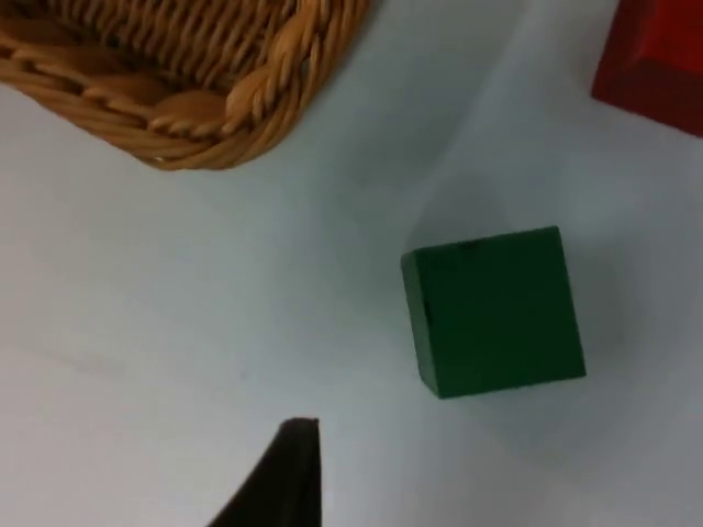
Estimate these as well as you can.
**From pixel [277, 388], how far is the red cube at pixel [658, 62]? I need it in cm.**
The Euclidean distance from pixel [277, 388] to the red cube at pixel [658, 62] measures 17.9 cm.

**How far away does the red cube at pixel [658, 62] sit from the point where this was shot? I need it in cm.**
The distance between the lens and the red cube at pixel [658, 62] is 22.6 cm.

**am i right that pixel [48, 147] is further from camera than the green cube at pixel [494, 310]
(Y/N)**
Y.

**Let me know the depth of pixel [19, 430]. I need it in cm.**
Measured from the camera, pixel [19, 430] is 25.8 cm away.

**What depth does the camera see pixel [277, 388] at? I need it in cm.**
In camera coordinates, pixel [277, 388] has a depth of 26.2 cm.

